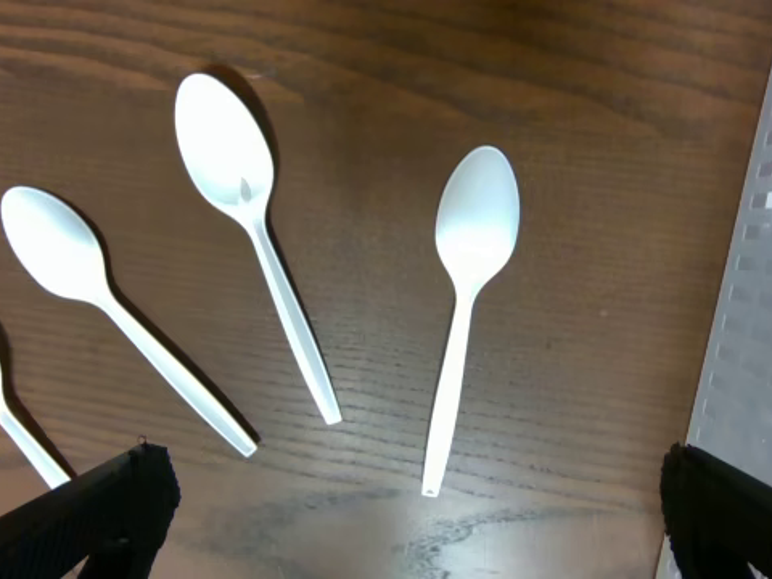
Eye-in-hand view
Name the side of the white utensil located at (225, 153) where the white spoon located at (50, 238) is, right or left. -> left
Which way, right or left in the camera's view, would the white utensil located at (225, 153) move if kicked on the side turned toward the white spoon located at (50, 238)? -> right
